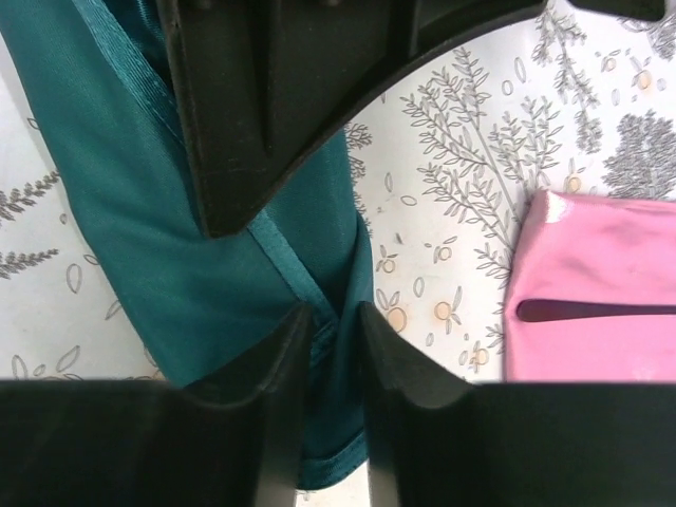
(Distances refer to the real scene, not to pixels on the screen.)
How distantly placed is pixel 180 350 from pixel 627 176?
238mm

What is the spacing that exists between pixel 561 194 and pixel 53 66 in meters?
0.200

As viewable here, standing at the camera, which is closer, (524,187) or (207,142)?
(207,142)

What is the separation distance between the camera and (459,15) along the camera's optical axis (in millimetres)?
110

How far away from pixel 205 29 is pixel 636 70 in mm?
230

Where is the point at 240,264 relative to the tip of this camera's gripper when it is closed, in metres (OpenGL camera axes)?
(-0.031, 0.017, 0.011)

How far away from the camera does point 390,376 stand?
0.082 meters

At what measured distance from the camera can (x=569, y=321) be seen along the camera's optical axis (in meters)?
0.215

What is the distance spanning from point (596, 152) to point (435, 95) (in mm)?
99

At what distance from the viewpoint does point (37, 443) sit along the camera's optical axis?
1.21 inches

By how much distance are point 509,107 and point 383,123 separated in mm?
66

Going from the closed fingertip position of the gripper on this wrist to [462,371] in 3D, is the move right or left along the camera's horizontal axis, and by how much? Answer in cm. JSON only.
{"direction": "right", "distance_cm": 6.1}

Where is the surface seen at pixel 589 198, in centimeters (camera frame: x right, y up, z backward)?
(12.0, 2.9, -19.7)

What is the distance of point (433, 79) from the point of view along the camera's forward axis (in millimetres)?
178

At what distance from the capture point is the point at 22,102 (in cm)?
13.0

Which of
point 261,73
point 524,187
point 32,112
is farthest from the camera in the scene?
point 524,187

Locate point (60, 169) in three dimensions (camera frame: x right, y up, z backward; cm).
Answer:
(-8.9, 2.8, -13.2)

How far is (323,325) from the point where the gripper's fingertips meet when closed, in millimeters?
10

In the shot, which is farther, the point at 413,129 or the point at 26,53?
the point at 413,129

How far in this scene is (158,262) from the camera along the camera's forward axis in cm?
13.7

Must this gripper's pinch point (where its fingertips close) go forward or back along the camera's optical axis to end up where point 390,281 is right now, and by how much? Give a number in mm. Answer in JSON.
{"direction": "forward", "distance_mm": 31}

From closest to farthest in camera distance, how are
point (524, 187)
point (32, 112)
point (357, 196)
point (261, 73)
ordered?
1. point (261, 73)
2. point (32, 112)
3. point (357, 196)
4. point (524, 187)

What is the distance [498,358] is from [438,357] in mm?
35

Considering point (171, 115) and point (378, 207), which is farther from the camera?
point (378, 207)

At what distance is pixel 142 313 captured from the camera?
141 mm

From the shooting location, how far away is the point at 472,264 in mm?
194

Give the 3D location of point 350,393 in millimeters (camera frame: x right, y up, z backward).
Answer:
(4, -44, -136)
